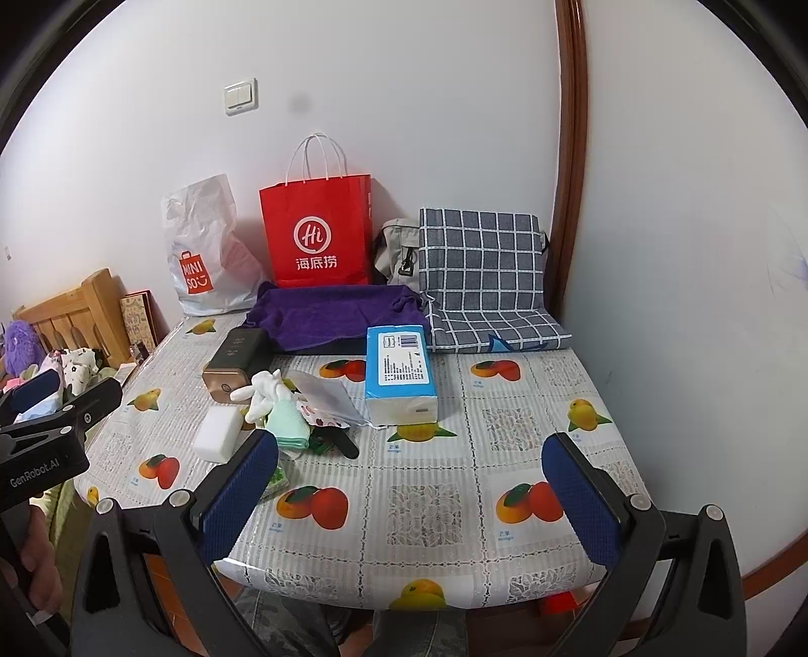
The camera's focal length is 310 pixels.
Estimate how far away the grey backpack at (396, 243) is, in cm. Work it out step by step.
Physical size ≈ 14.8 cm
Endpoints: (396, 218), (396, 284)
Size in pixels = 284 - 218 = 66 px
Depth = focal length · physical size / size in pixels = 310 · 14.8 / 66 = 69.5 cm
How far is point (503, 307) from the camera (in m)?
0.64
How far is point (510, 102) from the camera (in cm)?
55.6
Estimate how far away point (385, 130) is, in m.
0.60
